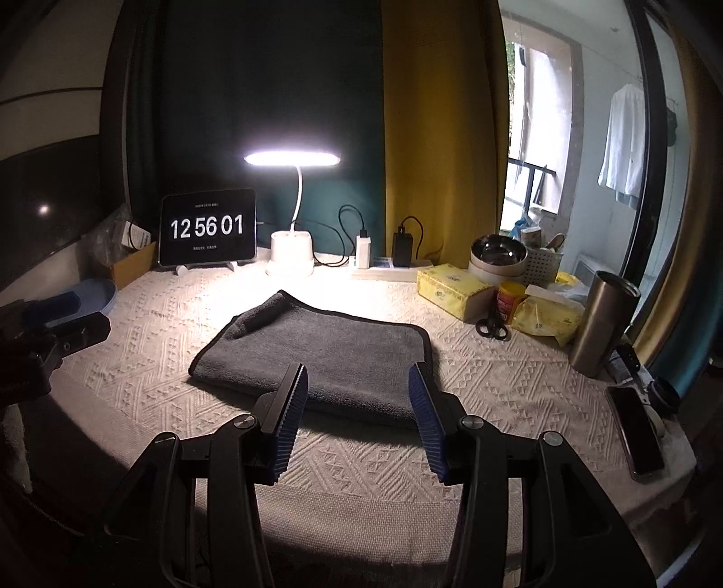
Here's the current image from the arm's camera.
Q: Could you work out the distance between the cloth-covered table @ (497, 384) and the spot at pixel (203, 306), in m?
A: 0.494
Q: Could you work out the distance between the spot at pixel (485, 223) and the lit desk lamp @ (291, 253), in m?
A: 0.443
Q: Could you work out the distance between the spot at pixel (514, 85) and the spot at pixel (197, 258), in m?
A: 2.783
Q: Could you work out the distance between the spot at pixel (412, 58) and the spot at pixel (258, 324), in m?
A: 0.601
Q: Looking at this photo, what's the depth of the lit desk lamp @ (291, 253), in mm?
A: 599
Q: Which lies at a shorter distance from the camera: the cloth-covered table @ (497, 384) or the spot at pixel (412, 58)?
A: cloth-covered table @ (497, 384)
